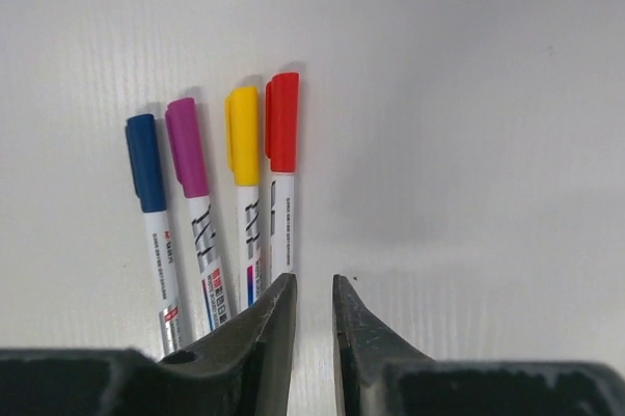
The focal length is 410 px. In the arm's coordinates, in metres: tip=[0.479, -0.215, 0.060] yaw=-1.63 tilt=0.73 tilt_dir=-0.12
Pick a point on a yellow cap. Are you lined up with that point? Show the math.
Yellow cap: pixel (243, 99)
Going straight down, the gripper lands at: (330, 261)
Error right in the picture ≈ -0.036 m
Error up in the picture ≈ 0.072 m
Picture right, in the arm's axes = (cos(yaw), sin(yaw)) = (cos(-1.63), sin(-1.63)) = (-0.059, -0.998)
Picture up, in the arm's axes = (-sin(yaw), cos(yaw)) = (0.998, -0.059)
Move = error right × picture right + error up × picture up = -0.036 × (-0.059, -0.998) + 0.072 × (0.998, -0.059) = (0.074, 0.032) m
New position = tip + move = (0.479, -0.215) + (0.074, 0.032) = (0.553, -0.183) m
Distance to move = √(0.074² + 0.032²) = 0.081 m
Lined up (within 0.02 m)? 0.081 ≥ 0.02, so no
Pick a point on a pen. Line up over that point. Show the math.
Pen: pixel (181, 112)
Going straight down, the gripper lands at: (330, 261)
Error right in the picture ≈ -0.063 m
Error up in the picture ≈ 0.067 m
Picture right, in the arm's axes = (cos(yaw), sin(yaw)) = (cos(-1.63), sin(-1.63)) = (-0.059, -0.998)
Picture up, in the arm's axes = (-sin(yaw), cos(yaw)) = (0.998, -0.059)
Move = error right × picture right + error up × picture up = -0.063 × (-0.059, -0.998) + 0.067 × (0.998, -0.059) = (0.071, 0.059) m
New position = tip + move = (0.479, -0.215) + (0.071, 0.059) = (0.550, -0.156) m
Distance to move = √(0.071² + 0.059²) = 0.092 m
Lined up already (within 0.02 m)? 0.092 ≥ 0.02, so no
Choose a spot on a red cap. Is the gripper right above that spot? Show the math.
Red cap: pixel (282, 88)
Going straight down, the gripper lands at: (330, 261)
Error right in the picture ≈ -0.020 m
Error up in the picture ≈ 0.077 m
Picture right, in the arm's axes = (cos(yaw), sin(yaw)) = (cos(-1.63), sin(-1.63)) = (-0.059, -0.998)
Picture up, in the arm's axes = (-sin(yaw), cos(yaw)) = (0.998, -0.059)
Move = error right × picture right + error up × picture up = -0.020 × (-0.059, -0.998) + 0.077 × (0.998, -0.059) = (0.078, 0.015) m
New position = tip + move = (0.479, -0.215) + (0.078, 0.015) = (0.557, -0.200) m
Distance to move = √(0.078² + 0.015²) = 0.079 m
Lined up (within 0.02 m)? 0.079 ≥ 0.02, so no
